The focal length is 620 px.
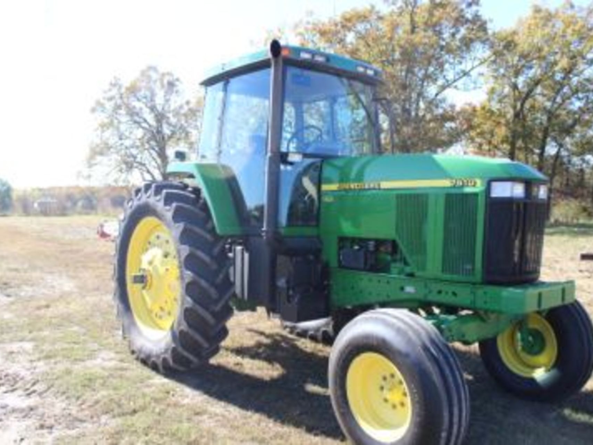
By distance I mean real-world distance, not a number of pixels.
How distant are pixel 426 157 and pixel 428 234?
59 centimetres

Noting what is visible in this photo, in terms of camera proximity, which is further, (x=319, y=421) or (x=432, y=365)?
(x=319, y=421)

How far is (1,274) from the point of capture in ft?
34.7

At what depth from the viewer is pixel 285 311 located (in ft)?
16.7

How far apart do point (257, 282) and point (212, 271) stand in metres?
0.40

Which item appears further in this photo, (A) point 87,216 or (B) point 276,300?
(A) point 87,216

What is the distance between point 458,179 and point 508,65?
990 inches

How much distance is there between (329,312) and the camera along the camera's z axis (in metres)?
5.36

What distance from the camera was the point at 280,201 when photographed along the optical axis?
17.0ft

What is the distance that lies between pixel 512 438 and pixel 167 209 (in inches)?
129

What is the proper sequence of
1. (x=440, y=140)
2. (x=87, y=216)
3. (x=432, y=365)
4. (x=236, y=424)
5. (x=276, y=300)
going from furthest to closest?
(x=87, y=216) > (x=440, y=140) > (x=276, y=300) > (x=236, y=424) > (x=432, y=365)

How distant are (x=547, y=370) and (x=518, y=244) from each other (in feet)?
4.42

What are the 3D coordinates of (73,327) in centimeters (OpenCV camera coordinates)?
(-250, 117, 696)

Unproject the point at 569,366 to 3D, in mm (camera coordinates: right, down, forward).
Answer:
(2148, 1133, 4905)

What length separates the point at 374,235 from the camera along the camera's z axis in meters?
4.91

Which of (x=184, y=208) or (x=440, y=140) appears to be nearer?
(x=184, y=208)

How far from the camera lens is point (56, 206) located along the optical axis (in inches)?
1681

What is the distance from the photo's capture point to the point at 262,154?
5395mm

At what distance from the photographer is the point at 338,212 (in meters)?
5.13

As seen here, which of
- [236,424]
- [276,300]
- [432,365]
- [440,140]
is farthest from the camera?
[440,140]

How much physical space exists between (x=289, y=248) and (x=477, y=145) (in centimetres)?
2612

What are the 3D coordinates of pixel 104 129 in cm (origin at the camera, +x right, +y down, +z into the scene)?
(-1200, -584, 3904)

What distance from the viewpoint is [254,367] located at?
18.7ft
